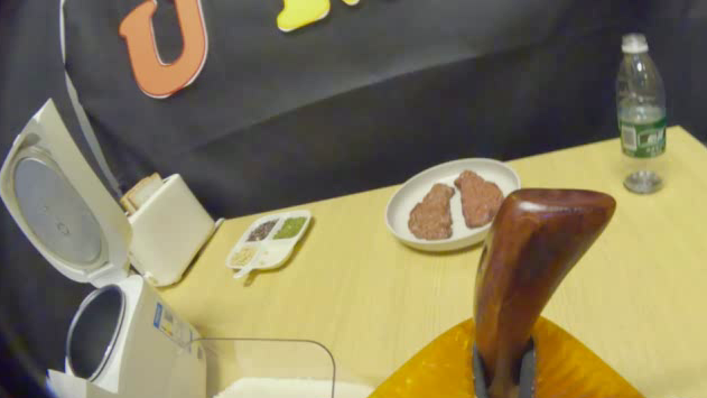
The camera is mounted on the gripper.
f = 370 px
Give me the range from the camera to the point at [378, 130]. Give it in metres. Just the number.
0.688
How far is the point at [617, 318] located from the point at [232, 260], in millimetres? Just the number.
587
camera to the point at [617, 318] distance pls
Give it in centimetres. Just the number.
23.3
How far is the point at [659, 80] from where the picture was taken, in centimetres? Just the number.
26.0
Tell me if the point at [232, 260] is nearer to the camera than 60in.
Yes
